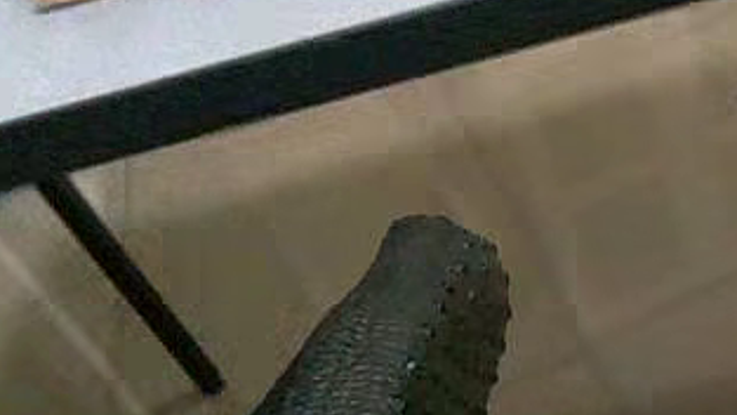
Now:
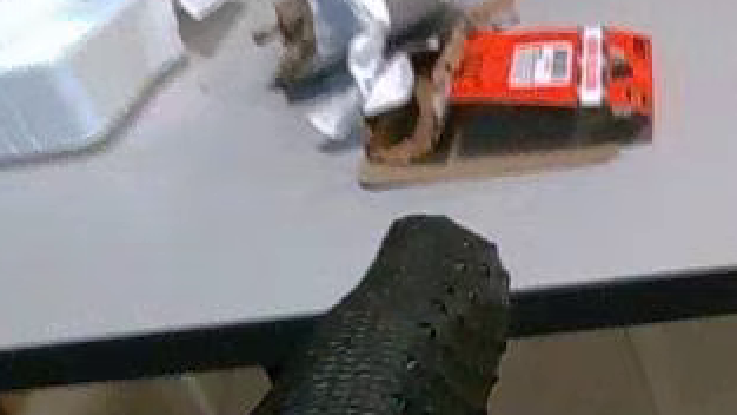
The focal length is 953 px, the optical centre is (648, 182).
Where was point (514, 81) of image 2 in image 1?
out of view
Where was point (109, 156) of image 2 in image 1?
out of view
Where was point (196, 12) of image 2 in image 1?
out of view
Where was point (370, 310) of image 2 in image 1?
on the gripper
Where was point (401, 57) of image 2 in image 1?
out of view
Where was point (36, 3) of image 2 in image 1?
out of view
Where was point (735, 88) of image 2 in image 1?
out of view
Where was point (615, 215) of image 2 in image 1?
out of view
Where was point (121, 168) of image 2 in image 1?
out of view
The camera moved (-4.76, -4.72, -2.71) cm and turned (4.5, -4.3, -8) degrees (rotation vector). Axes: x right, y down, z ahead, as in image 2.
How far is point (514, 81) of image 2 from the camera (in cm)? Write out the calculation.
In image 1: out of view, so can't triangulate
Depth ~ 29.1 cm
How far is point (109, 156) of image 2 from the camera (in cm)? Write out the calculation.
In image 1: out of view, so can't triangulate
Depth ~ 33.4 cm
